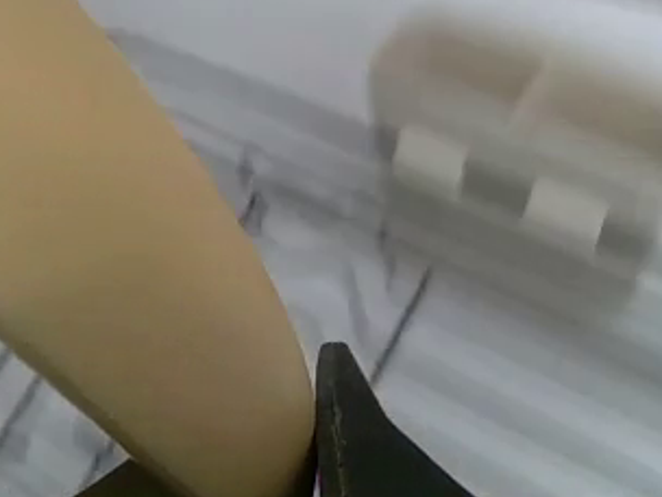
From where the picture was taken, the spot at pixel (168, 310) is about 83 millimetres away.
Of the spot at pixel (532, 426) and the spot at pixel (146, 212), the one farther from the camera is the spot at pixel (532, 426).
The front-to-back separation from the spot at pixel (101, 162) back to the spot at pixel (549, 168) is 259 millimetres.
